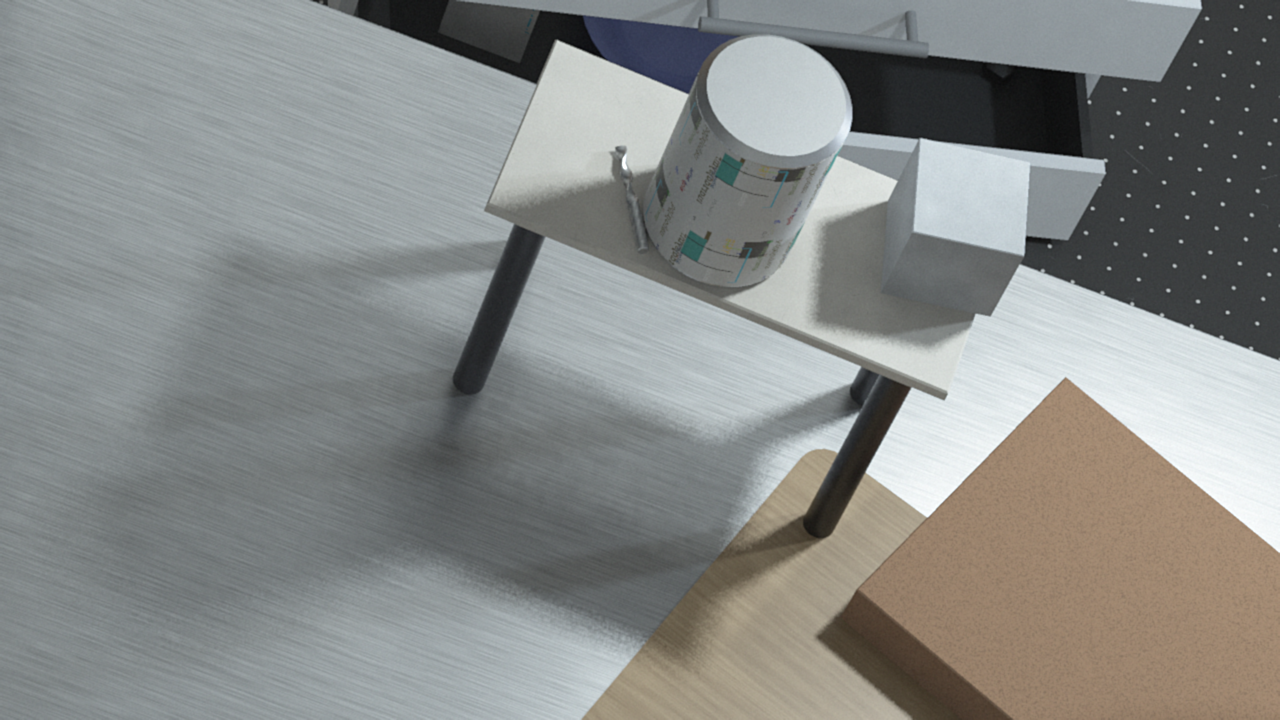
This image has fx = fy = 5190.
The camera's distance to the drill bit comes out to 2.45 metres.
The camera's distance to the block at (955, 227) comes out to 2.43 metres.
The camera's distance to the can comes out to 2.36 metres.
The can is roughly 0.07 metres across.
The distance from the can at (746, 160) to the block at (955, 227) is 0.13 metres.
